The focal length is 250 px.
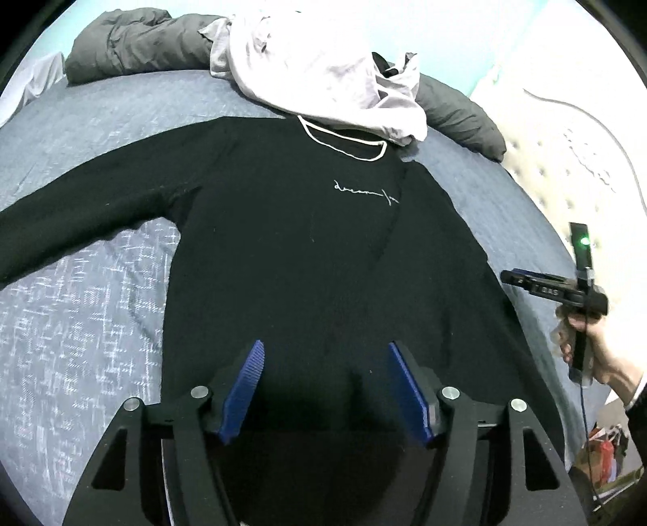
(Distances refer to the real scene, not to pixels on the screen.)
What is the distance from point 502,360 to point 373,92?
56.7cm

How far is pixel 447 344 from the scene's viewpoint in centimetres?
21.5

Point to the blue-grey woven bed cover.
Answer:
[81, 324]

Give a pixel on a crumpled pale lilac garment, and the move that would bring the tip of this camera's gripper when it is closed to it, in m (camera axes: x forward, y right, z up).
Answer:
(324,69), offset (0.281, -0.003, 0.493)

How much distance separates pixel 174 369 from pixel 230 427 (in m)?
0.09

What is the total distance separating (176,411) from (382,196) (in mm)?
319

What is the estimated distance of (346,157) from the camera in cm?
35.1

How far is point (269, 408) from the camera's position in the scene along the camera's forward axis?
0.453 ft

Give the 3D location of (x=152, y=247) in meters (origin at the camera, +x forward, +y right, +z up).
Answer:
(0.164, -0.138, 0.024)

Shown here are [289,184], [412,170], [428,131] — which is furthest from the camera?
[428,131]

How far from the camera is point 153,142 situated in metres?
0.21

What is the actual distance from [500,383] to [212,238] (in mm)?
323

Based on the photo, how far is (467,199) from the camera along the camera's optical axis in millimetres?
491

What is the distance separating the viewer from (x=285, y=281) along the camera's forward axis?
0.19 metres

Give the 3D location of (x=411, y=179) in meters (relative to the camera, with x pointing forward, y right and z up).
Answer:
(0.387, 0.147, 0.168)

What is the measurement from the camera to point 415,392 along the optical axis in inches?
2.95

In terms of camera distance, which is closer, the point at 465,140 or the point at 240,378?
the point at 240,378

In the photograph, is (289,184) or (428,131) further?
(428,131)

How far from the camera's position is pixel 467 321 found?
24.4 centimetres
